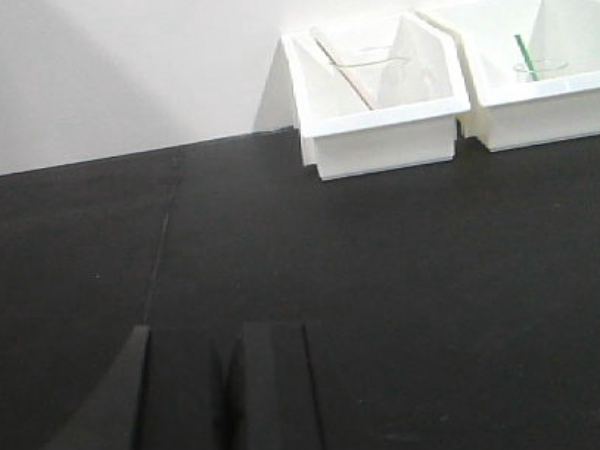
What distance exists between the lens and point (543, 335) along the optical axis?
17.21 inches

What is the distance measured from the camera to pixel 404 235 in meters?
0.578

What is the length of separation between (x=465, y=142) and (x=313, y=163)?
0.150m

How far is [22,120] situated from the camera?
0.861 m

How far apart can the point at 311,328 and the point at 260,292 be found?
6.5 cm

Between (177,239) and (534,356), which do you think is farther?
(177,239)

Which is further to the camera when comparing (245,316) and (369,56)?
(369,56)

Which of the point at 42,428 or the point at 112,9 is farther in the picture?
the point at 112,9

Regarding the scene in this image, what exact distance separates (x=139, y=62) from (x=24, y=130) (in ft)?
0.553

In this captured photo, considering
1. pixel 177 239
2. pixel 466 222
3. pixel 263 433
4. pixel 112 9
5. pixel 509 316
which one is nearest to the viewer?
pixel 263 433

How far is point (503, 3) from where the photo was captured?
2.782 ft

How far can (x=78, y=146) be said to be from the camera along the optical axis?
88.1 cm

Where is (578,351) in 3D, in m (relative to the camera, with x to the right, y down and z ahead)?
(0.150, 0.068, 0.420)

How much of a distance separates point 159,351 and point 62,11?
79.9 cm

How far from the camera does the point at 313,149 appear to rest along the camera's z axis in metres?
0.700

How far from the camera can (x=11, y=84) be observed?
0.843m

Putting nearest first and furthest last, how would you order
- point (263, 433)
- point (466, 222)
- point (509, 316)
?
point (263, 433) → point (509, 316) → point (466, 222)

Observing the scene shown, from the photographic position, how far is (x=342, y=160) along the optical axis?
69.4cm

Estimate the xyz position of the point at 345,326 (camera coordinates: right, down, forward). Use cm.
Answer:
(2.9, 6.5, 47.2)

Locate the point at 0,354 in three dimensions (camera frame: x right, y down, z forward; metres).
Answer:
(-0.209, 0.091, 0.498)

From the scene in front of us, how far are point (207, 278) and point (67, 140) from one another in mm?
411

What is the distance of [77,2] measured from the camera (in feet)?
2.672

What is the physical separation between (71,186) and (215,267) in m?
0.310
